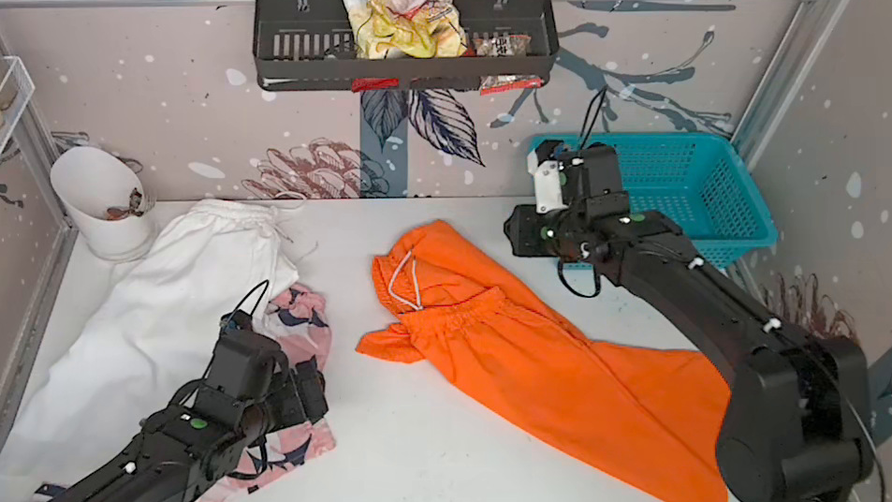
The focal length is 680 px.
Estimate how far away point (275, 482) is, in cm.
90.9
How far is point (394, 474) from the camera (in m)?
0.913
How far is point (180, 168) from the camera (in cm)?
123.4
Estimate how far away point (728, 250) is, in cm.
117.1
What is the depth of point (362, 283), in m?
1.116
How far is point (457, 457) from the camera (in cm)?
93.4
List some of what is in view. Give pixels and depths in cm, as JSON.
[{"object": "white ceramic cup", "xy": [106, 199], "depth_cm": 113.2}, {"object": "small snack packet", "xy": [489, 44], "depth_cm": 92.4}]
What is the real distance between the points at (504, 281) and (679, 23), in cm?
47.8
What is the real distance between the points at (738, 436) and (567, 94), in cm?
74.4
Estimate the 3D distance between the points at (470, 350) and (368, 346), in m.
0.153
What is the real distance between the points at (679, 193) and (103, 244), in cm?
102.2
